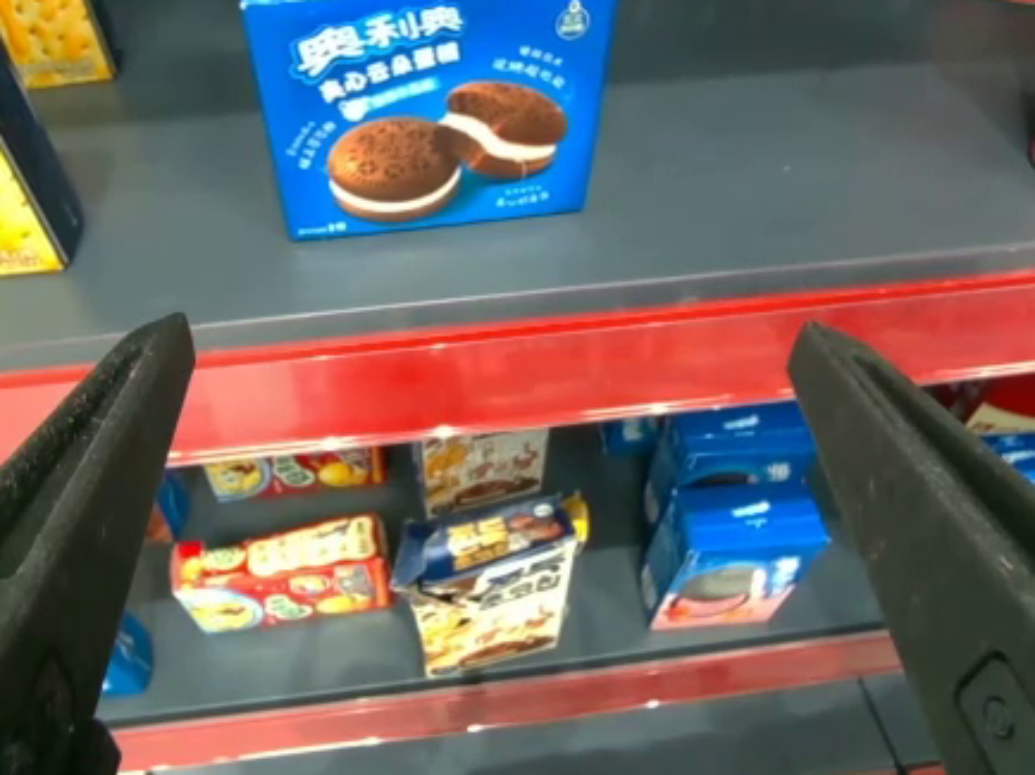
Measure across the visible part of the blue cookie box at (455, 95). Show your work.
True span ~ 10.7 cm
Edge pixels: (261, 95), (599, 95)
Apparent span = 599 - 261 = 338 px
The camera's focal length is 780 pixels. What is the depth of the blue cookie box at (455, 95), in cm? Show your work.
Distance from the camera = focal length * true span / apparent span = 780 * 10.7 / 338 = 24.7 cm
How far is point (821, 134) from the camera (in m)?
0.316
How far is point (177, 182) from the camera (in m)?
0.302
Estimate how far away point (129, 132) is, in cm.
32.3
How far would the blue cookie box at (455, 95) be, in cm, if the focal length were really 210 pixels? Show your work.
Distance from the camera = focal length * true span / apparent span = 210 * 10.7 / 338 = 6.6 cm
